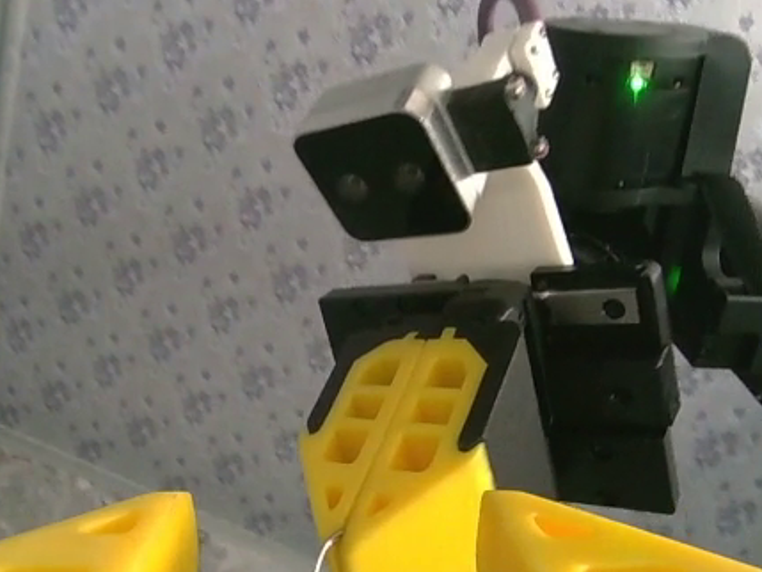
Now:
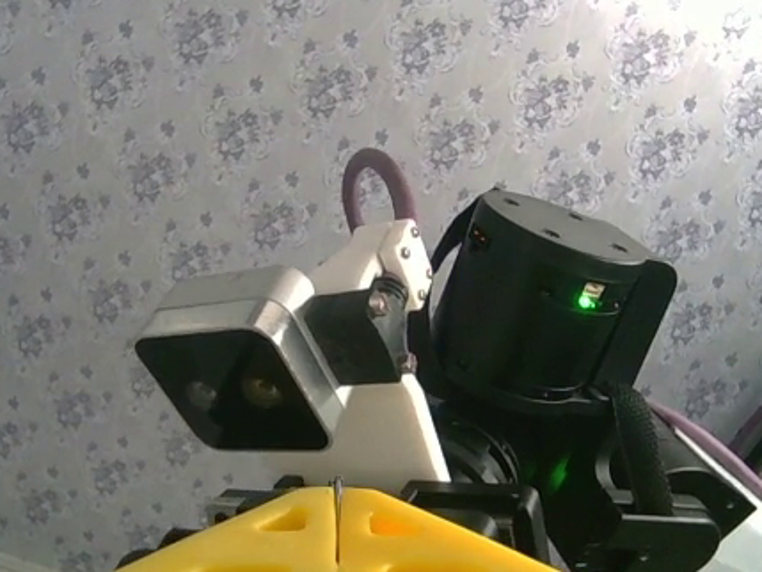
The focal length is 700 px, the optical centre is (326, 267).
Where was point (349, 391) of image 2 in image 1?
moved
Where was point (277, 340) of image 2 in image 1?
moved
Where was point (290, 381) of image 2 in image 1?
moved
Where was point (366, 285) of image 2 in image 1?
moved
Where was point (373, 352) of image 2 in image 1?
moved
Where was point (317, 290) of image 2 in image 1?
moved
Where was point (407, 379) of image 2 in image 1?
moved
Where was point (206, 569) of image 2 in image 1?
on the gripper
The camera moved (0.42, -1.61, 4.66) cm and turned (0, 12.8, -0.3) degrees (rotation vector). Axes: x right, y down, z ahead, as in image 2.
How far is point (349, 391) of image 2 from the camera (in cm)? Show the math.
In image 1: it moved, so can't triangulate
Depth ~ 17.8 cm
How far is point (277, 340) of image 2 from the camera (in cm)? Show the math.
In image 1: it moved, so can't triangulate
Depth ~ 15.5 cm
